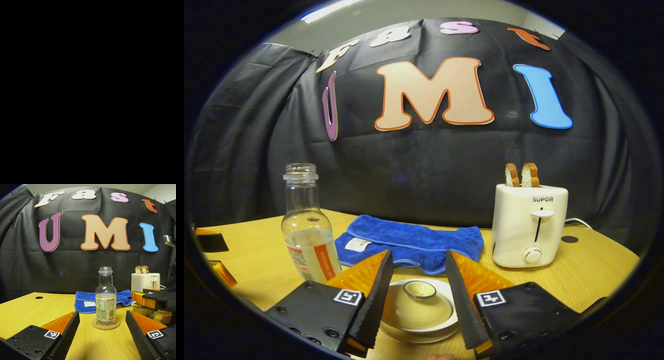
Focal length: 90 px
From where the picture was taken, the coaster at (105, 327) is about 21.2 cm away.
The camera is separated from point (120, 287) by 59.9 cm.
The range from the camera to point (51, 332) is 7.2 cm.
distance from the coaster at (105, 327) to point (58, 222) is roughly 70.8 cm
